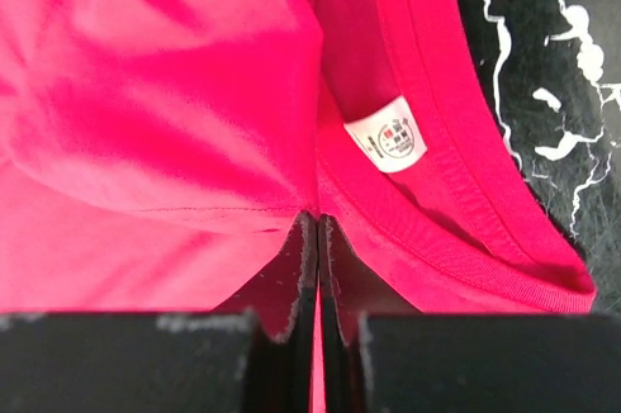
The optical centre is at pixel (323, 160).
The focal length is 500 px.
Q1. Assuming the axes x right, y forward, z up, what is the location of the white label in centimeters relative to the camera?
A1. 2.7, 20.3, 0.9

